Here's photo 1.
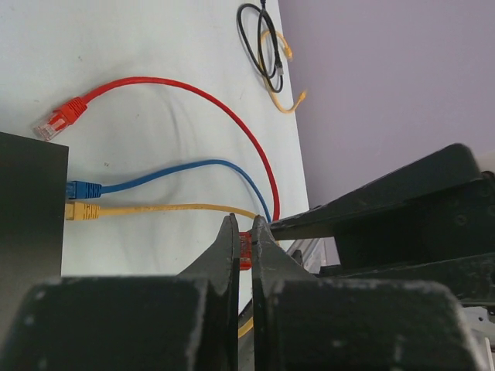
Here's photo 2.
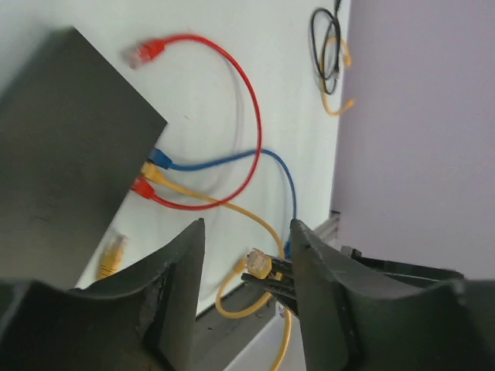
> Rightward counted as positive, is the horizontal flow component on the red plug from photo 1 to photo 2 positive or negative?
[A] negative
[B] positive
[B]
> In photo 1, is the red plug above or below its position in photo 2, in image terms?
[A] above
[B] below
[B]
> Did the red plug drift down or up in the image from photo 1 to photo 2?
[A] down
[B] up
[B]
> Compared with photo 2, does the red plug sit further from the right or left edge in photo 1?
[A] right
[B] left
[A]
